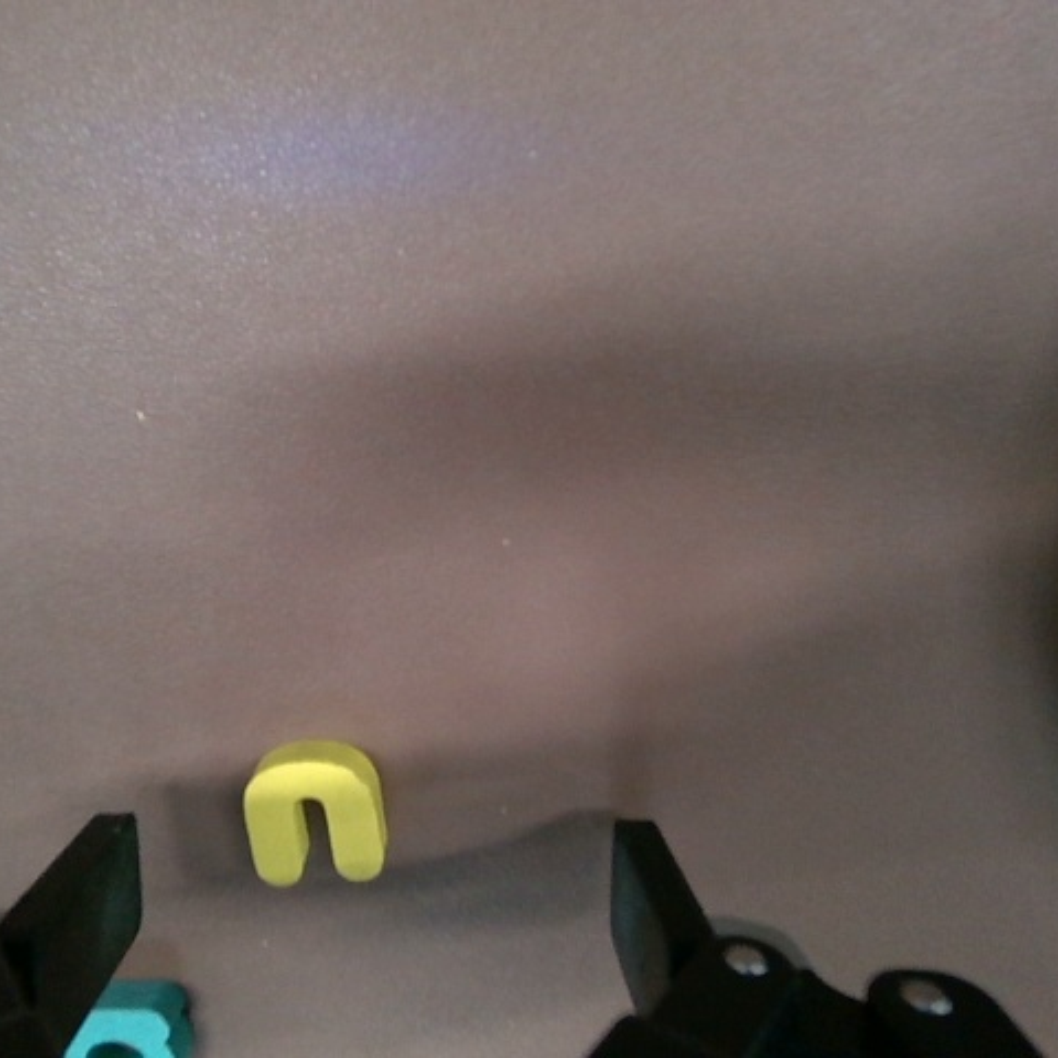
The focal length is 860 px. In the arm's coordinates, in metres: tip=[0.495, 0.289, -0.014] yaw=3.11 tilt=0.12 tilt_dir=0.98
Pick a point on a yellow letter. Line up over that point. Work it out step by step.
Yellow letter: pixel (329, 772)
Spot straight below the gripper: (383, 842)
Gap right in the picture ≈ -0.007 m
Gap up in the picture ≈ 0.023 m
Picture right, in the arm's axes = (cos(yaw), sin(yaw)) = (cos(3.11), sin(3.11)) = (-1.000, 0.032)
Picture up, in the arm's axes = (-sin(yaw), cos(yaw)) = (-0.032, -1.000)
Move = gap right × picture right + gap up × picture up = -0.007 × (-1.000, 0.032) + 0.023 × (-0.032, -1.000) = (0.006, -0.023) m
Target = tip + move = (0.495, 0.289) + (0.006, -0.023) = (0.501, 0.266) m
Length of the move = √(0.006² + (-0.023)²) = 0.024 m
Lined up before moving (within 0.02 m)? 0.024 ≥ 0.02, so no
